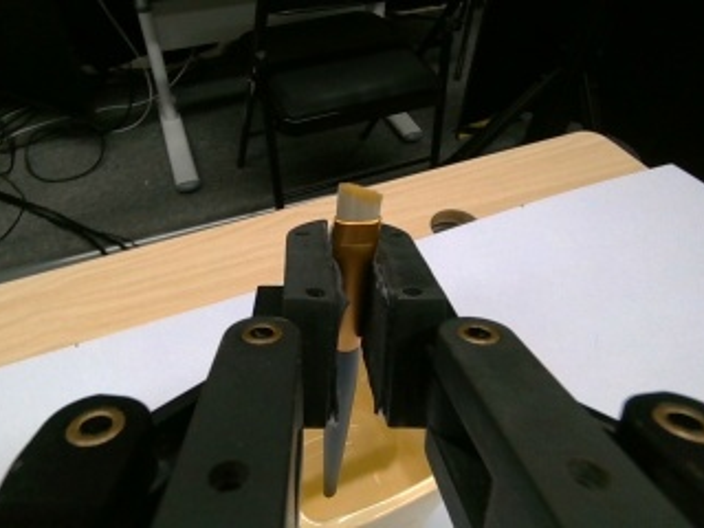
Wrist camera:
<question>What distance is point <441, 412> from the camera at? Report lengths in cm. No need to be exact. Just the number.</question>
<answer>8</answer>
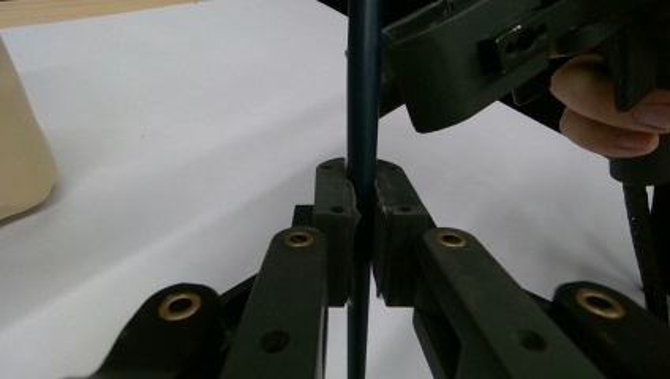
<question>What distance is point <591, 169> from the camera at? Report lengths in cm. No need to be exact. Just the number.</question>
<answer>37</answer>
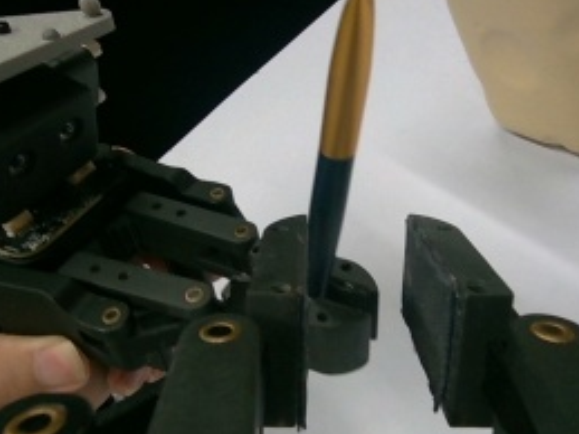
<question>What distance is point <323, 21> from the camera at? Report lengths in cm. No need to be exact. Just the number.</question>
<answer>54</answer>
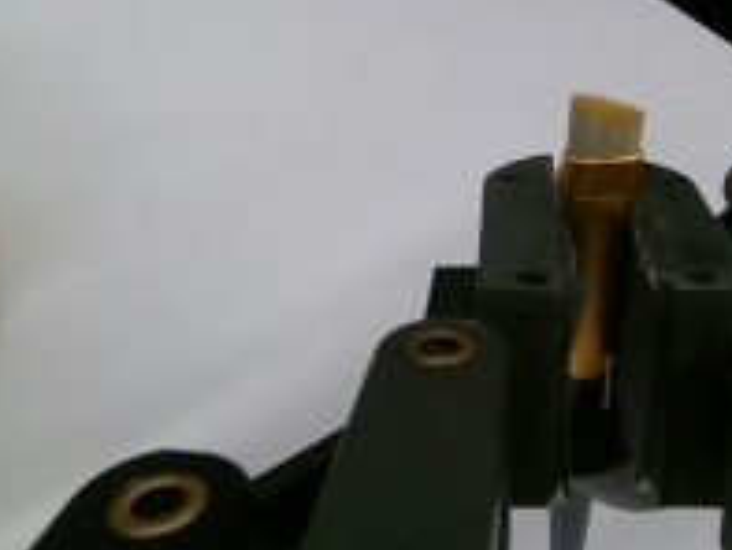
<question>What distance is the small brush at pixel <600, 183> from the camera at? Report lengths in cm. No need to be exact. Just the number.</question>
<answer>10</answer>
